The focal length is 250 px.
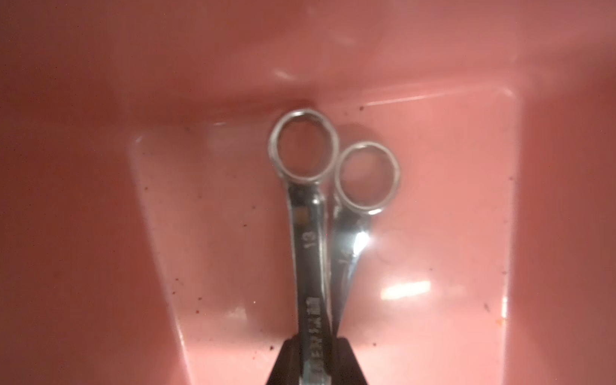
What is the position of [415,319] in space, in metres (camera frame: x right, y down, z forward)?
(0.044, 0.049, 0.101)

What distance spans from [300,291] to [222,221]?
0.127 feet

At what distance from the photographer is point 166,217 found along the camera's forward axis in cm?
9.9

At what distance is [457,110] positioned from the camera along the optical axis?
0.083 metres

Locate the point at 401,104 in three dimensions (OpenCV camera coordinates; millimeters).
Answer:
(31, -27, 83)

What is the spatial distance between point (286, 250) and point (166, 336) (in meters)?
0.060

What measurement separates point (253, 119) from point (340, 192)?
0.038 m

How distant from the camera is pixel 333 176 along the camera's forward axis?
8.8 cm

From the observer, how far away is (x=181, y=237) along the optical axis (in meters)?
0.100

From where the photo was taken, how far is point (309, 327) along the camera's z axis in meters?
0.091

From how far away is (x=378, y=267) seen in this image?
97 millimetres

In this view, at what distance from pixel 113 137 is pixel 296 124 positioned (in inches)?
2.46

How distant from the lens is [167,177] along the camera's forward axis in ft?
0.314

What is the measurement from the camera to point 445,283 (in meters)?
0.097

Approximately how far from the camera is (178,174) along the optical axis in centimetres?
9.5

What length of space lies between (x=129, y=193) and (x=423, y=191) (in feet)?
0.349

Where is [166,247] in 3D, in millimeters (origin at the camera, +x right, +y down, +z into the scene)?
(-55, 20, 101)

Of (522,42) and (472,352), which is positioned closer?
(522,42)

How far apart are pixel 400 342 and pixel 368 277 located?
0.032 m

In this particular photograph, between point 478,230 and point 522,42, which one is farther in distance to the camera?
point 478,230

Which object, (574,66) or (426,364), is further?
(426,364)
